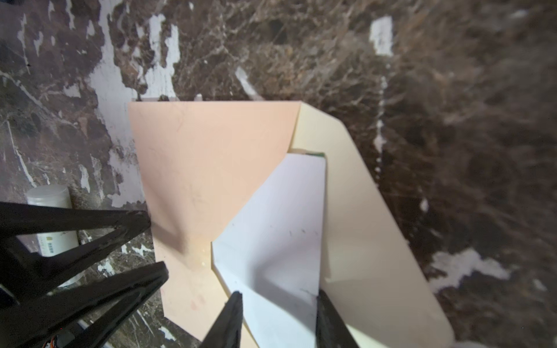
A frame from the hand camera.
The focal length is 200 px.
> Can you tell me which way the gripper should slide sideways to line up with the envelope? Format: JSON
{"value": "left"}
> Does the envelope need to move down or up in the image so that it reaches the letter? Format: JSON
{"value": "down"}
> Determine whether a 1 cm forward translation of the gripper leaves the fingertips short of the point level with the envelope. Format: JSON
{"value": true}
